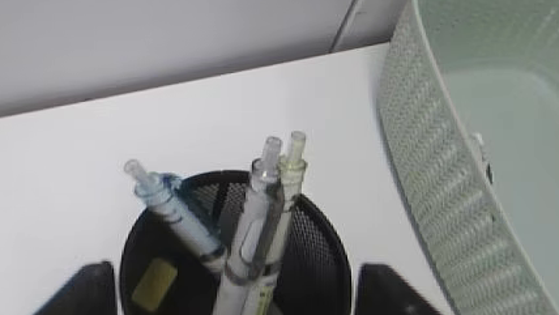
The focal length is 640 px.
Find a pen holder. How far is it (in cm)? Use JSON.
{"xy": [312, 297], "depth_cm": 26.1}
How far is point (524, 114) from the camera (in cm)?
39.7
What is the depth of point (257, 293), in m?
0.25
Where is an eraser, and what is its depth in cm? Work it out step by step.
Position in the image: (156, 284)
Edge pixels: (141, 307), (167, 262)
Size in the image = √((167 - 141)² + (307 - 262)²) = 52 px
True size ≈ 2.0 cm
Distance from the camera = focal length · true size / size in the image = 640 · 2.0 / 52 = 24.6 cm
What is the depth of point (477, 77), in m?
0.41
